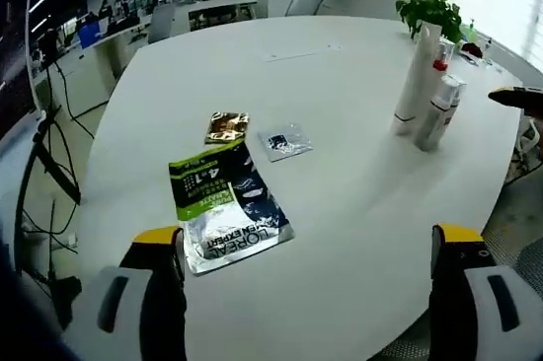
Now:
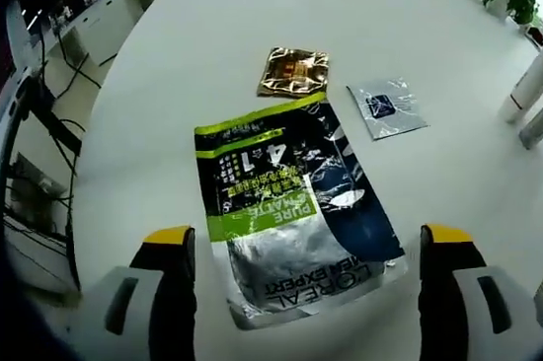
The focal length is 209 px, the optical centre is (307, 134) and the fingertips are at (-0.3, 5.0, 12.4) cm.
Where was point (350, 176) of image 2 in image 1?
[254, 181]
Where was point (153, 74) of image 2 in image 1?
[135, 129]
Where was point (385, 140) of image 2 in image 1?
[279, 161]
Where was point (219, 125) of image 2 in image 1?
[183, 161]
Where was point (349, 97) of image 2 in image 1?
[258, 139]
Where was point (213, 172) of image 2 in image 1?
[180, 185]
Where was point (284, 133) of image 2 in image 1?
[218, 162]
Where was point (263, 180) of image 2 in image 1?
[206, 186]
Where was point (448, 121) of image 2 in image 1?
[333, 143]
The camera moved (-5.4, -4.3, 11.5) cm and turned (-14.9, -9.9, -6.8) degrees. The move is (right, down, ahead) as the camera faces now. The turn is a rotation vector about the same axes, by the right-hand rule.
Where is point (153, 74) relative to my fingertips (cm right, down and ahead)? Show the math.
Same point in image 1: (135, 129)
Lens distortion: too large to triangulate
Depth ~ 21.1 cm
Right of the camera ~ -20.3 cm
Down from the camera ~ -7.9 cm
From the fingertips = (right, down, depth) - fingertips = (-20.3, -7.9, 21.1) - (-0.3, 5.0, 12.4) = (-20.0, -12.9, 8.7) cm
Would the fingertips close on that exact spot? no
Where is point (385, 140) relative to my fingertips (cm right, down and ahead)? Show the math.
Same point in image 1: (279, 161)
Lens distortion: too large to triangulate
Depth ~ 16.5 cm
Right of the camera ~ 6.4 cm
Down from the camera ~ 0.5 cm
From the fingertips = (right, down, depth) - fingertips = (6.4, 0.5, 16.5) - (-0.3, 5.0, 12.4) = (6.7, -4.5, 4.1) cm
Would the fingertips close on that exact spot? no
